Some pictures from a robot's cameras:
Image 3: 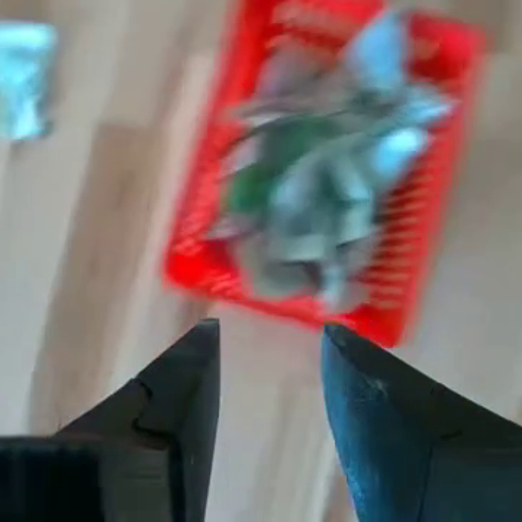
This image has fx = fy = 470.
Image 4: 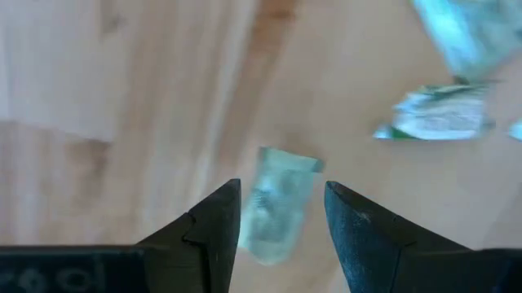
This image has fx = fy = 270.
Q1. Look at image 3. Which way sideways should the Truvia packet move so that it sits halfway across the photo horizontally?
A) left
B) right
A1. B

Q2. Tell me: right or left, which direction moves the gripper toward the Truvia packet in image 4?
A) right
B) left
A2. A

